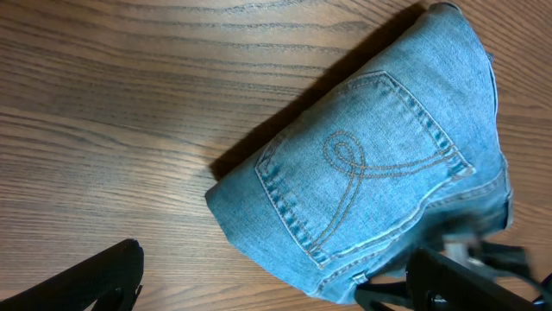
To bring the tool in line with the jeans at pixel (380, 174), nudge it right.
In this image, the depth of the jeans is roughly eight inches.
